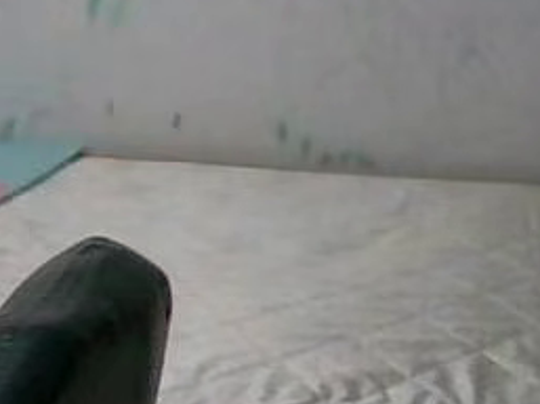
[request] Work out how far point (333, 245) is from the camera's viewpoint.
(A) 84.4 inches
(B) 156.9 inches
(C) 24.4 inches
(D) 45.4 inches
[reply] D
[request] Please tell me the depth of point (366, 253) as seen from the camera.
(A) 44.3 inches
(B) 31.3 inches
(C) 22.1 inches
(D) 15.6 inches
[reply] A
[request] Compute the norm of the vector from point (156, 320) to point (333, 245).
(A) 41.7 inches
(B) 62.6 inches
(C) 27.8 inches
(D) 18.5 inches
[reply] A
